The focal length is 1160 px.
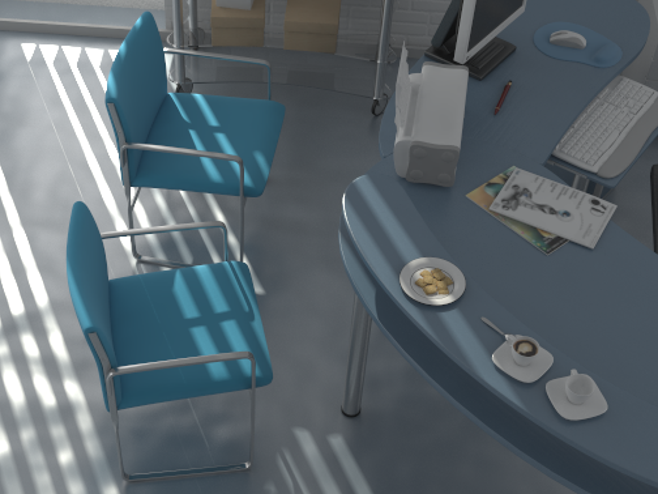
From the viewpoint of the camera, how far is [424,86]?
339 cm

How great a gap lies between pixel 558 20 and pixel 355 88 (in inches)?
39.0

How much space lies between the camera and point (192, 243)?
416 centimetres

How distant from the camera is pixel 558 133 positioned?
3.50 meters

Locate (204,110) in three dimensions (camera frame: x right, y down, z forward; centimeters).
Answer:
(-44, -48, 406)

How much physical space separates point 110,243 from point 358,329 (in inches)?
47.1

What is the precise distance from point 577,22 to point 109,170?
1.79 meters

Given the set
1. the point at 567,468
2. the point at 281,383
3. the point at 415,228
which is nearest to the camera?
the point at 567,468

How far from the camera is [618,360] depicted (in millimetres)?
2894

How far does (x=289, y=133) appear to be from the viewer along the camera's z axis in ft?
15.2

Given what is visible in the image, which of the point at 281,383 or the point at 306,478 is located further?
the point at 281,383

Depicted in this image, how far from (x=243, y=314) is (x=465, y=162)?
0.78 m

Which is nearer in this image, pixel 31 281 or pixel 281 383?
pixel 281 383

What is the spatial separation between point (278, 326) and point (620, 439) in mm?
1587

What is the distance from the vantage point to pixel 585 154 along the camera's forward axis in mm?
3511

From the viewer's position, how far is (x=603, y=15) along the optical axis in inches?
156

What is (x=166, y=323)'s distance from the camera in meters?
3.36

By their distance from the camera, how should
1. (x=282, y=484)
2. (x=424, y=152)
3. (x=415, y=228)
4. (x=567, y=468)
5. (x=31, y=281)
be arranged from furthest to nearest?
(x=31, y=281)
(x=282, y=484)
(x=424, y=152)
(x=415, y=228)
(x=567, y=468)

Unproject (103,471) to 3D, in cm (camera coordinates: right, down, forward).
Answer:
(-68, 68, 345)

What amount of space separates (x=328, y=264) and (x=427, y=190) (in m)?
0.91

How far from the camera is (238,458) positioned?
3520mm

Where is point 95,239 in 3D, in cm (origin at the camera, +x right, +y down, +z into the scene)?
(-67, -2, 329)

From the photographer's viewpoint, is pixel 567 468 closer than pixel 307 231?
Yes
